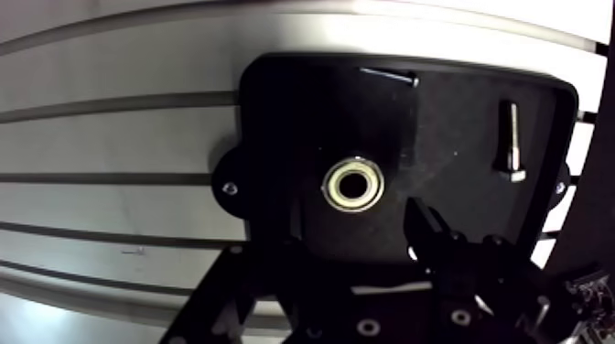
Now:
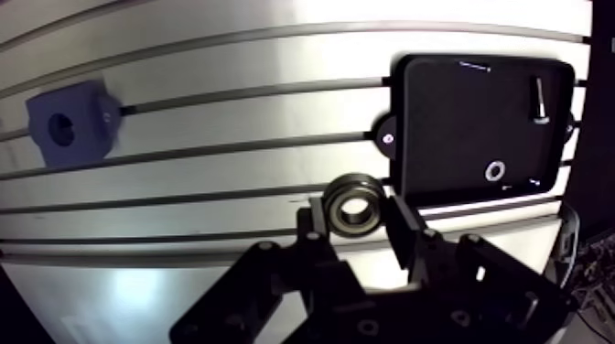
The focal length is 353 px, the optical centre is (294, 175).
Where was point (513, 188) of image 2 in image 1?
hidden
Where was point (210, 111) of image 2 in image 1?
[24, 130]
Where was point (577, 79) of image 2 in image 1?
[582, 110]
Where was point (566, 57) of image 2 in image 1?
[565, 72]
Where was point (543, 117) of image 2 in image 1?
[515, 170]
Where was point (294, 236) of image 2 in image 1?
[137, 292]
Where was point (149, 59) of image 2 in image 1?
out of view
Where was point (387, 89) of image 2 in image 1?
[231, 109]
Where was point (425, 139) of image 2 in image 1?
[297, 192]
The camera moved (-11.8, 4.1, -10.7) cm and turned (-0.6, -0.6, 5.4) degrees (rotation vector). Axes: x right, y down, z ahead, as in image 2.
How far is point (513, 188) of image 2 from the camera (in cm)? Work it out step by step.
Same point in image 1: hidden, so can't triangulate
Estimated depth ≈ 33.6 cm
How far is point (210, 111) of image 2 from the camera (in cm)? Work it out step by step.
Same point in image 1: (24, 130)
Lens distortion: too large to triangulate
Estimated depth ≈ 30.3 cm
